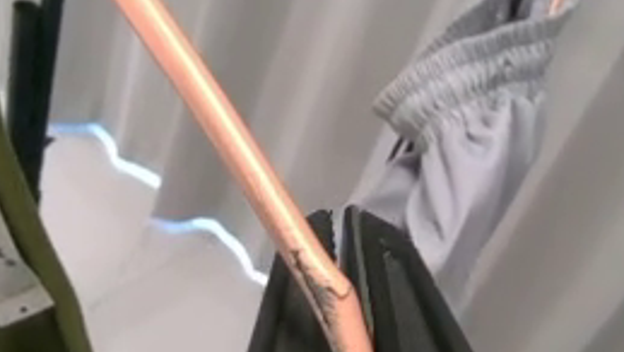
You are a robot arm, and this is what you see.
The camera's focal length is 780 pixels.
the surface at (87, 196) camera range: 67.0 inches
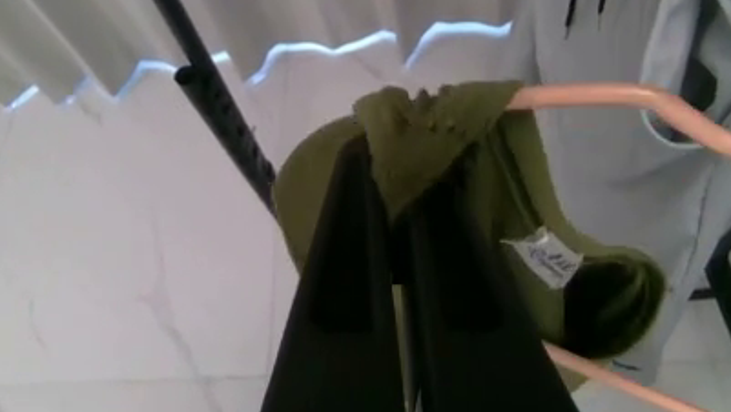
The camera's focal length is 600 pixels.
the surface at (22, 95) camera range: 63.4 inches
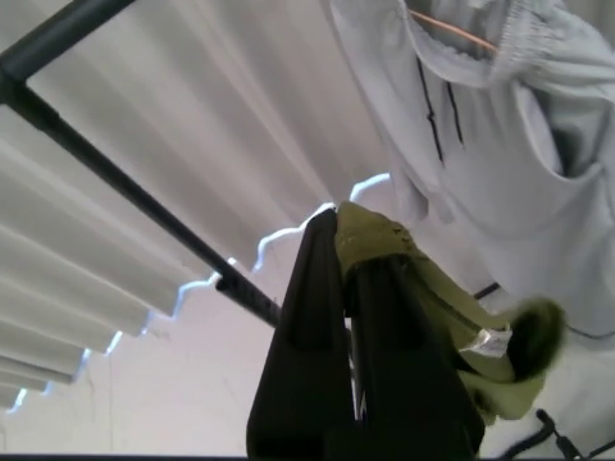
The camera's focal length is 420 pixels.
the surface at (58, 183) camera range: 45.1 inches
